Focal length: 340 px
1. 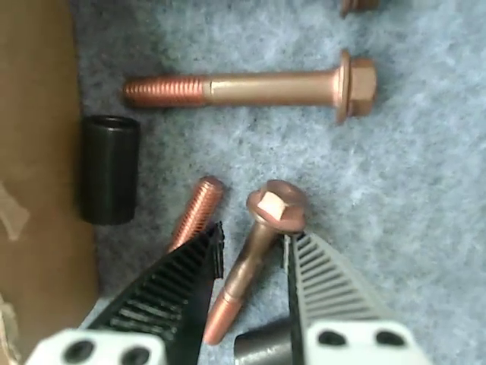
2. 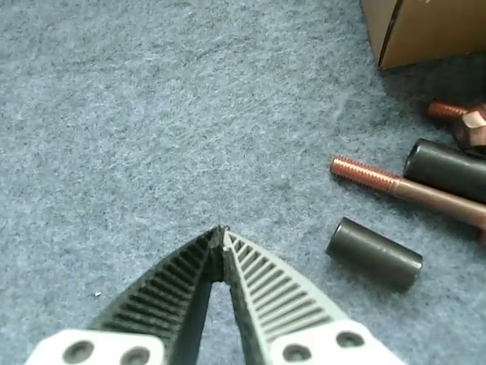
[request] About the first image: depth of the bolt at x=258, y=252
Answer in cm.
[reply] The camera is 12.0 cm from the bolt at x=258, y=252.
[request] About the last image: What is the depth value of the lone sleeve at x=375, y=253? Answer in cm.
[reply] The depth is 13.7 cm.
